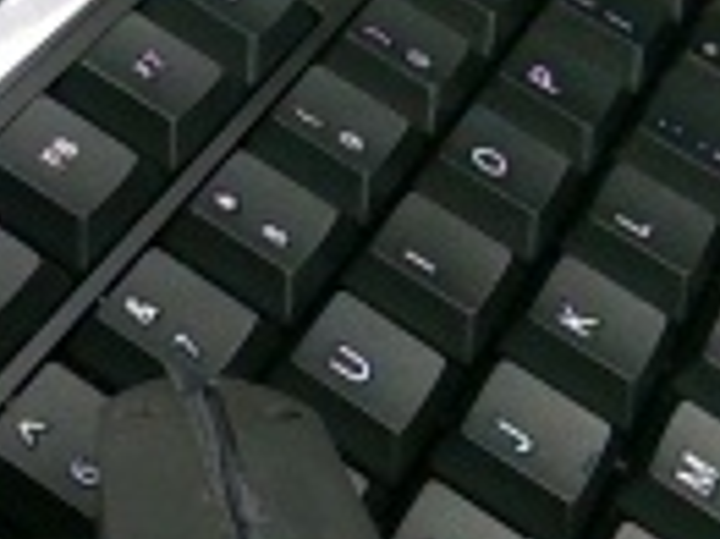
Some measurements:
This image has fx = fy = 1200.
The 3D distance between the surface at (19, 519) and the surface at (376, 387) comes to 4cm.
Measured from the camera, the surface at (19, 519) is 11cm away.
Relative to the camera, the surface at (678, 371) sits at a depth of 15cm.
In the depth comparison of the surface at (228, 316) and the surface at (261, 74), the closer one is the surface at (228, 316).
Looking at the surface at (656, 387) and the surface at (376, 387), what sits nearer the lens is the surface at (376, 387).
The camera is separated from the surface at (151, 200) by 14cm.
